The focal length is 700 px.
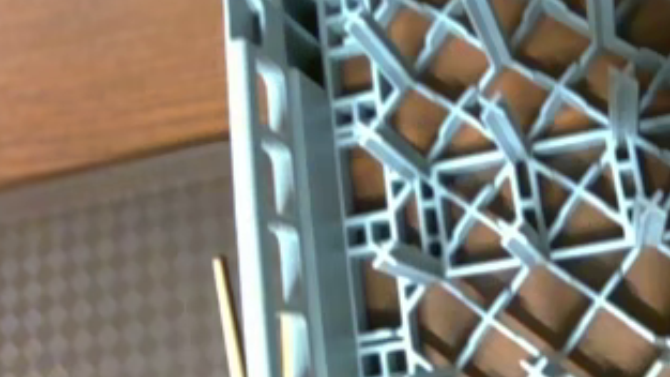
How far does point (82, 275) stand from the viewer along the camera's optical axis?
1.453 feet

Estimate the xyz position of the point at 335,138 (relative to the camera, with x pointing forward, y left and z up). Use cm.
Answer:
(37.9, -0.1, 2.7)

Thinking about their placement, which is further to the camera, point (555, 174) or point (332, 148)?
point (332, 148)

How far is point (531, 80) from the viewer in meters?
0.350

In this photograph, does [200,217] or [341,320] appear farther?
[200,217]

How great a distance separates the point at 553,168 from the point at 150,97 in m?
0.256

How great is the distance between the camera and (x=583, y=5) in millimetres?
349

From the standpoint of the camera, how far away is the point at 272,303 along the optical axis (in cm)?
29.4

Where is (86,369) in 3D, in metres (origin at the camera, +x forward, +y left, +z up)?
(0.427, 0.141, -0.105)

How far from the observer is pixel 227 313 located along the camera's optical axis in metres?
0.396

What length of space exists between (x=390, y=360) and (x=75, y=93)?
278 mm

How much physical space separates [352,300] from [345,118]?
0.102 meters

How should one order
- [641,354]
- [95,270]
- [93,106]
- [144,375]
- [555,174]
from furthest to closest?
[93,106], [95,270], [144,375], [555,174], [641,354]

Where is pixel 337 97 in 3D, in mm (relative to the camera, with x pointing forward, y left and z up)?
(390, -3, 50)

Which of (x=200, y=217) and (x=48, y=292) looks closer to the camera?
(x=200, y=217)

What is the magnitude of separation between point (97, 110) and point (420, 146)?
22.1 centimetres

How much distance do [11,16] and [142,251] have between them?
20.9 cm

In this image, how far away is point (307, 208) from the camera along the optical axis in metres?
0.336

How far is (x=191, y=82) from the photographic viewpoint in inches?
17.62

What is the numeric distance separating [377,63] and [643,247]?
157mm

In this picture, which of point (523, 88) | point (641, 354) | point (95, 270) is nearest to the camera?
point (641, 354)

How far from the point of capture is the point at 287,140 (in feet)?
1.098

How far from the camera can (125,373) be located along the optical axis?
1.366ft
